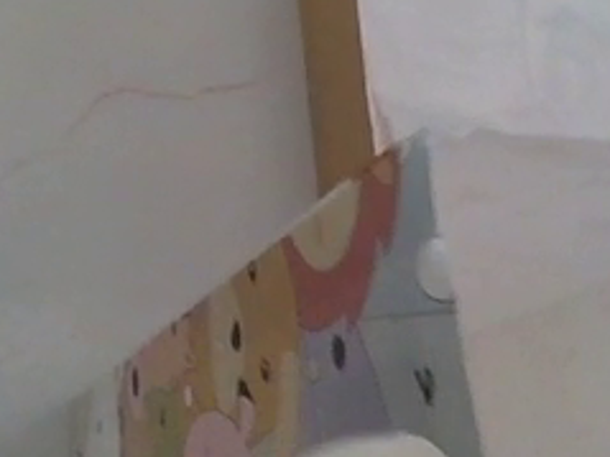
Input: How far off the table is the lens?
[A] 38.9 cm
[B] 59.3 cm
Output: A
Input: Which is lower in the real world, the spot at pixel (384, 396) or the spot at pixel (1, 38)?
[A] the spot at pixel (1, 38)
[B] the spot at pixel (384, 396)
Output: A
